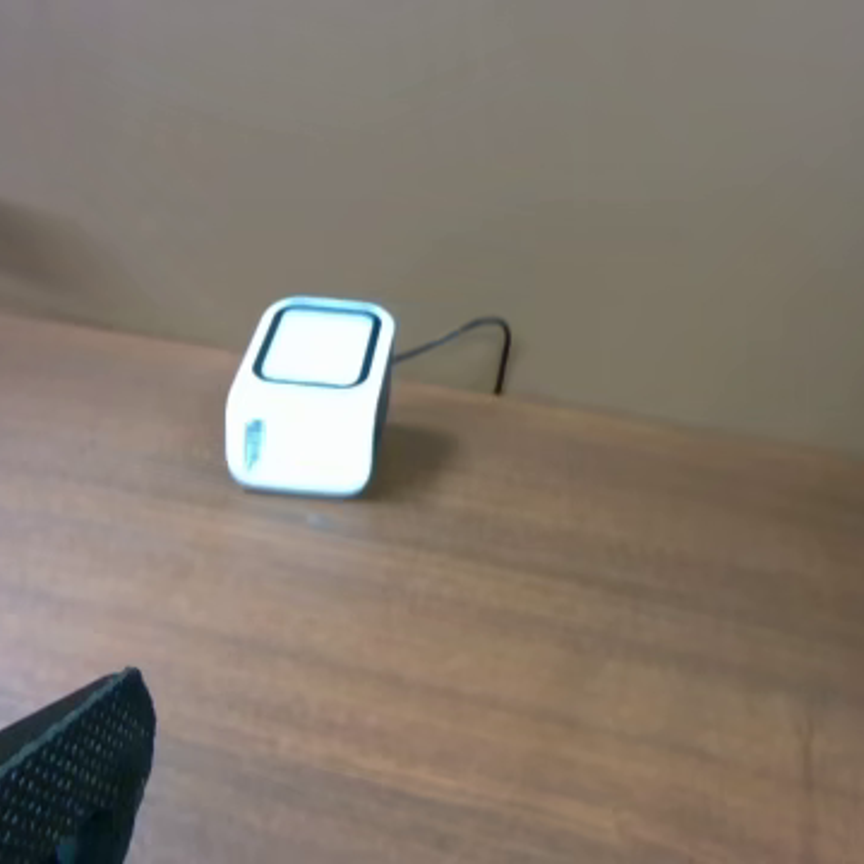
Project the fingertip-to-white scanner seen at 308,397 vector onto the approach axis: how long is it? Round it. -> around 36 cm
How should I move, left or right, to get my gripper in line with the white scanner seen at 308,397? -> left
